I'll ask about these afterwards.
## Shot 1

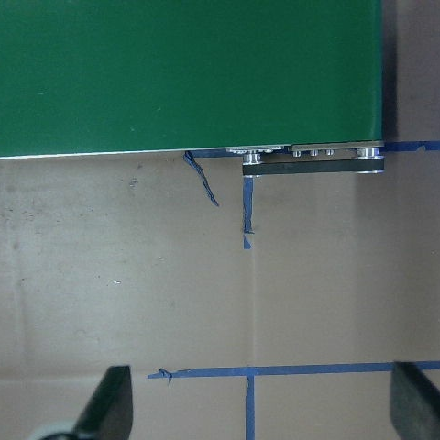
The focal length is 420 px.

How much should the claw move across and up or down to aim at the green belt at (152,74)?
7.5 centimetres left, then 16.2 centimetres up
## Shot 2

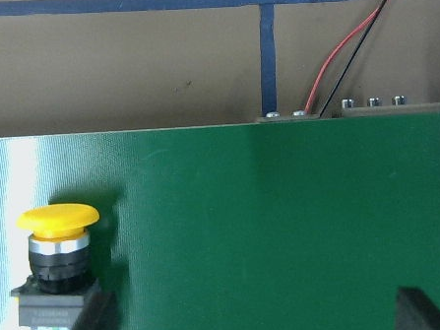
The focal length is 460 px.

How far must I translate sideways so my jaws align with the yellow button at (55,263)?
9.7 centimetres left
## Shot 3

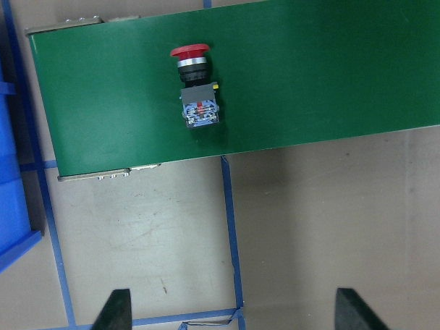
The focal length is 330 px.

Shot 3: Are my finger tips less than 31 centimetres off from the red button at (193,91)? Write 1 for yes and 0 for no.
1
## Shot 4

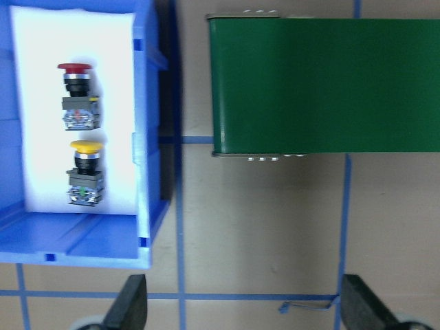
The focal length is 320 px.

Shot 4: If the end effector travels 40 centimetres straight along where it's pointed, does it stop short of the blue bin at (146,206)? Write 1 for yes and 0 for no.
0
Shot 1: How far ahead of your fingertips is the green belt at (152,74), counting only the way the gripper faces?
20.8 centimetres
